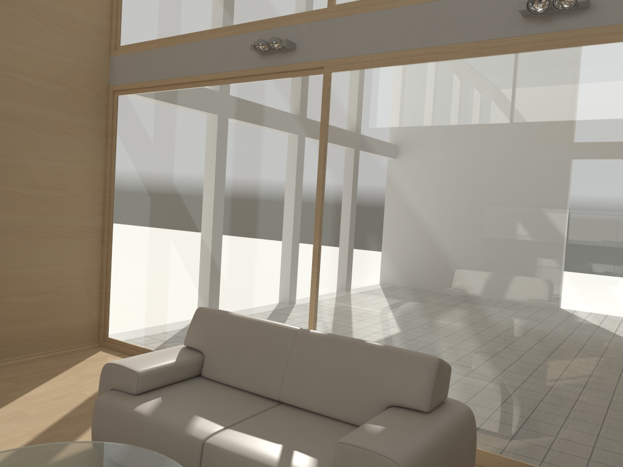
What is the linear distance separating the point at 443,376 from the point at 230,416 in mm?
1166

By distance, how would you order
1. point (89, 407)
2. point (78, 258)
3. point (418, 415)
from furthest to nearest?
1. point (78, 258)
2. point (89, 407)
3. point (418, 415)

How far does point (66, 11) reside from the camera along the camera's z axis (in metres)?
5.10

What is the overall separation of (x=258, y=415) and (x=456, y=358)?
1375 millimetres

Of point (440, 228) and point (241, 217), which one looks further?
point (241, 217)

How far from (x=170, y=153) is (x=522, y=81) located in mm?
3182

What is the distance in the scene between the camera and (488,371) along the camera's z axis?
3414 millimetres

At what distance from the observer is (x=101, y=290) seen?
5.64m

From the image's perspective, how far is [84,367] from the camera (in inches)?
194

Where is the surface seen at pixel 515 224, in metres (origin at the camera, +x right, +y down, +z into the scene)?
(1.25, -0.05, 3.32)

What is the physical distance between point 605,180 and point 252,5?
3059 millimetres

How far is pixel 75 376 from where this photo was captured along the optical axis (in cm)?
468

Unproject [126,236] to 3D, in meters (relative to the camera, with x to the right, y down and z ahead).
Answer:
(-1.86, 0.03, 5.45)

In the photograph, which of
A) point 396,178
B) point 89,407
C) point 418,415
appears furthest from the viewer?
point 89,407

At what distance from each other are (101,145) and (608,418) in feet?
16.3

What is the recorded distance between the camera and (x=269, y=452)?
8.32 ft

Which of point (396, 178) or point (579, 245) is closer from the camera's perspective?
point (579, 245)

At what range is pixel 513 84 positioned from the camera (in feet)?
10.9

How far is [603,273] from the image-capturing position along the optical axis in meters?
3.05

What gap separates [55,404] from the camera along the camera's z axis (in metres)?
4.02

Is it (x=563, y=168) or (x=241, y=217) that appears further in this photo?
(x=241, y=217)

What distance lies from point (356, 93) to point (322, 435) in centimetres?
238

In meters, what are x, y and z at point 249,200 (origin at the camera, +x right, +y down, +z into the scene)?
(-0.52, -0.28, 4.54)
